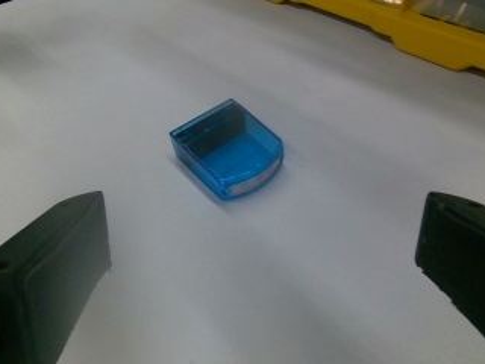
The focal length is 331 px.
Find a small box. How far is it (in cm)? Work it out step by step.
Position in the image: (227, 149)
Opposite edges: (192, 177), (262, 125)
Size in the image = sqrt((262 - 192)**2 + (177 - 125)**2) = 87 px
Physical size ~ 5.5 cm
Distance from the camera = focal length * physical size / size in the image = 331 * 5.5 / 87 = 20.9 cm
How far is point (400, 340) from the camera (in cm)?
13.8
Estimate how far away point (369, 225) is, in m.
0.175
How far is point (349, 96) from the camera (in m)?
0.243
